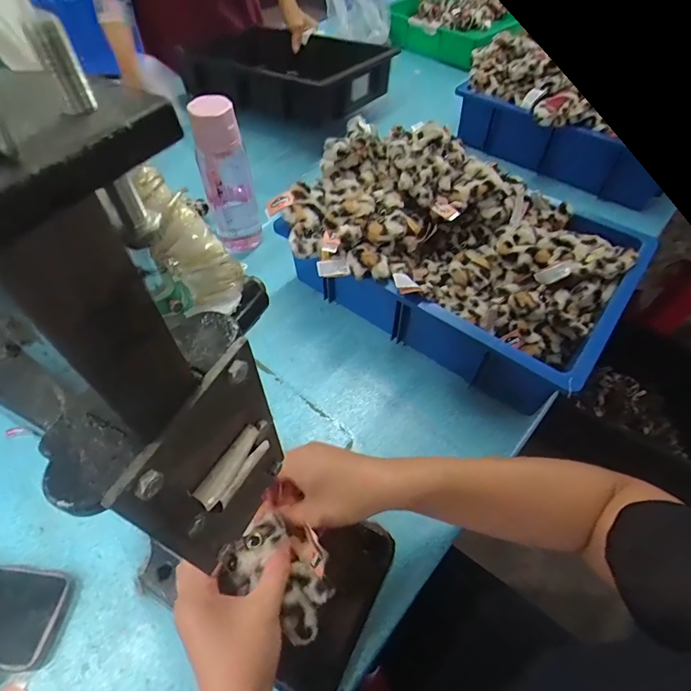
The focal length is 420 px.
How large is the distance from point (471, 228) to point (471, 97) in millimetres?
509

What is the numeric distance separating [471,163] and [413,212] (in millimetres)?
140

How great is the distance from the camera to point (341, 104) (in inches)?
36.88

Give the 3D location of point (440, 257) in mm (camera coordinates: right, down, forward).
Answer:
(144, -135, 642)

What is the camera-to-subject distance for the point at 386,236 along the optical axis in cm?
54.5

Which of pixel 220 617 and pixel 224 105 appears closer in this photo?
pixel 220 617

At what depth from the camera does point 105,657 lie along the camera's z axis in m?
0.399

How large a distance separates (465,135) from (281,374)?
0.794 meters

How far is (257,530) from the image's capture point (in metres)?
0.354

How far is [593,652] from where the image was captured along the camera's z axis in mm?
527

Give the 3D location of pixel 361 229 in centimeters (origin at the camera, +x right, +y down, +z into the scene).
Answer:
(2.1, -15.5, 56.0)

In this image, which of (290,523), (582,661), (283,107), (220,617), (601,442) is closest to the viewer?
(220,617)

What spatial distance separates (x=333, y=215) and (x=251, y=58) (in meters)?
0.994

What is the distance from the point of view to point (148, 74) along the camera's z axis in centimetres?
103.2

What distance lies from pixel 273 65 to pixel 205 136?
78.9 cm

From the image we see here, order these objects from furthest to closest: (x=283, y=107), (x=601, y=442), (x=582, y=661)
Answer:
(x=601, y=442) > (x=283, y=107) > (x=582, y=661)

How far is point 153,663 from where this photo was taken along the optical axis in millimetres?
396

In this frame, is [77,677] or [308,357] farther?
[308,357]

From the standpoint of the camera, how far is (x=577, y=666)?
52.8cm

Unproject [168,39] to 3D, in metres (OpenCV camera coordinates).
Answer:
(-0.540, -0.933, 1.285)

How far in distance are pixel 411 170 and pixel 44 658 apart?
69.2 cm

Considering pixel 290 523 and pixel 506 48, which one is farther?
pixel 506 48

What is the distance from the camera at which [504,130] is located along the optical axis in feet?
3.093
